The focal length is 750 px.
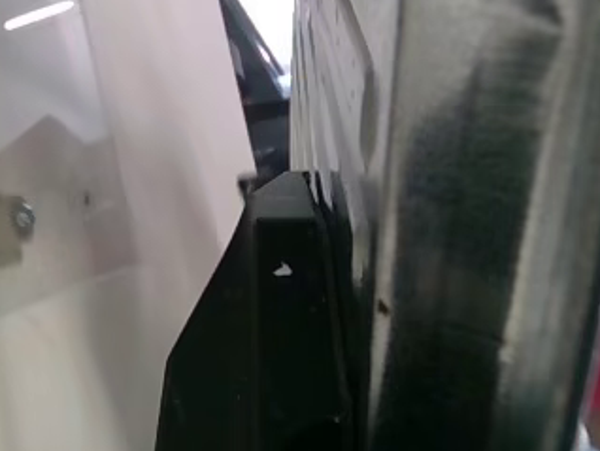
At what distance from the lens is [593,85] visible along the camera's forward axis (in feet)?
0.154

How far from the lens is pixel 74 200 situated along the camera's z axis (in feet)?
0.956

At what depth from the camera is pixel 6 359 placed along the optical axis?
0.739 ft

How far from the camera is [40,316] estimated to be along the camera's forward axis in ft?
0.821

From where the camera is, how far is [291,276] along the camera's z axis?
0.233 feet

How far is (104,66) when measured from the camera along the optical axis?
0.348 metres

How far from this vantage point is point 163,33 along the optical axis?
47.1 cm

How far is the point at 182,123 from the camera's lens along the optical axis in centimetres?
47.5

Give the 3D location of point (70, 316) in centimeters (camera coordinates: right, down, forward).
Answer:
(-8.4, 3.3, 27.3)

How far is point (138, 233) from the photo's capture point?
1.170 ft
